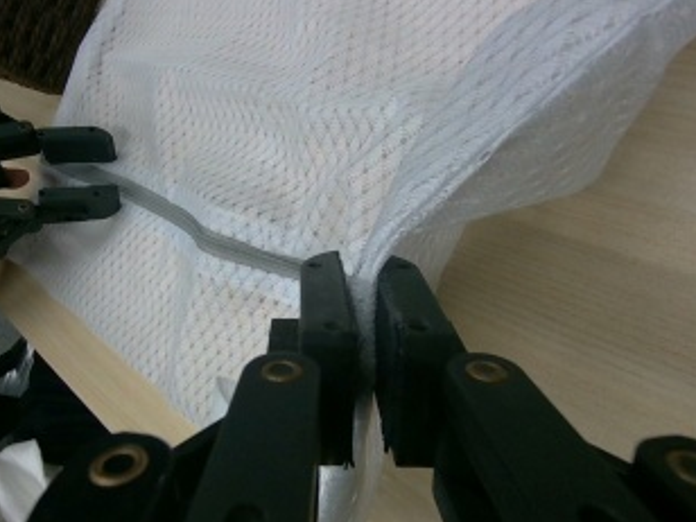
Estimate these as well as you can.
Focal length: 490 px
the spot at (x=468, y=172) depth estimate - 0.101 meters
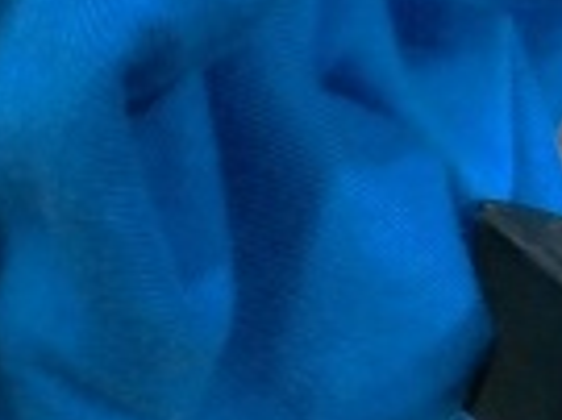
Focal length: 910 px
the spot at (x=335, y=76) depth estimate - 0.086 meters
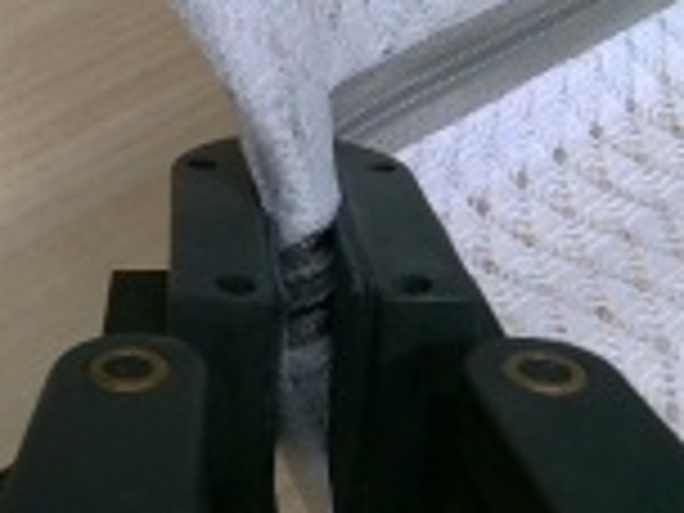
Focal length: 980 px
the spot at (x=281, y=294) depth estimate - 0.094 meters
